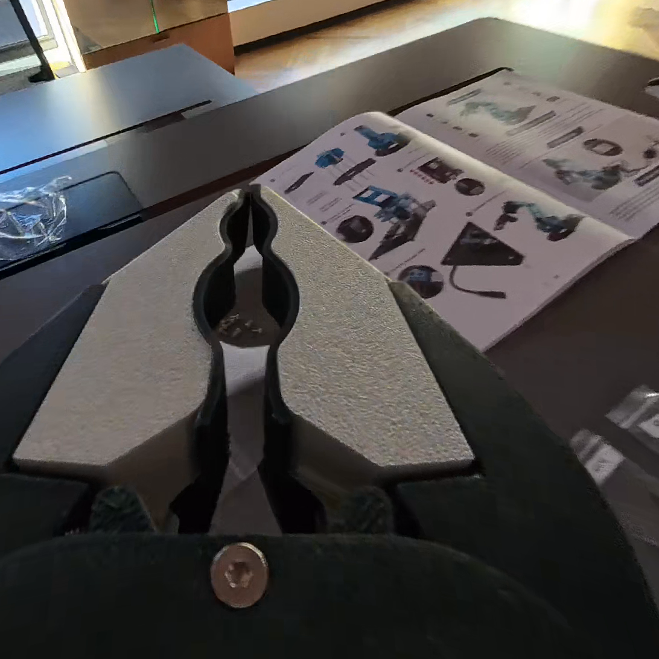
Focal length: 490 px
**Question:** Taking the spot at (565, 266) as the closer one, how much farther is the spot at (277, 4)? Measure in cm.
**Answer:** 272.4

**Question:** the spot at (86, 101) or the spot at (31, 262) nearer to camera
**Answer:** spot at (31, 262)

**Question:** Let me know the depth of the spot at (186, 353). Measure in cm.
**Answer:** 8.0

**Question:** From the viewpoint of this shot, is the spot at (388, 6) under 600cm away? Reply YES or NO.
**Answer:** YES

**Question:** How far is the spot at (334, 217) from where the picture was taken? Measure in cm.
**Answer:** 45.8

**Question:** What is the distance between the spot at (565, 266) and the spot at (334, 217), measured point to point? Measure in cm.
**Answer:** 19.1

